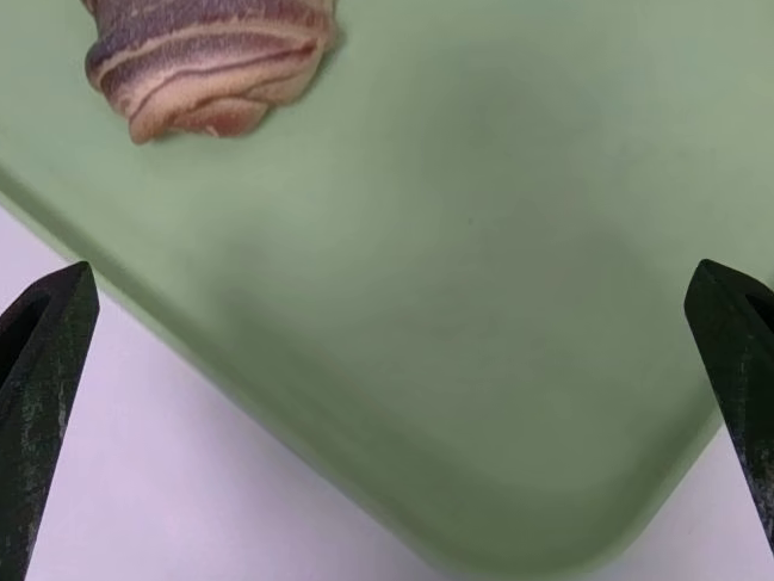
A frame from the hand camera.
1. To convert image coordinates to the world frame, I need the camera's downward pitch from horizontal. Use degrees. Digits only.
74
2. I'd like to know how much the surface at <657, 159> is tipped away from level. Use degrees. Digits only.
0
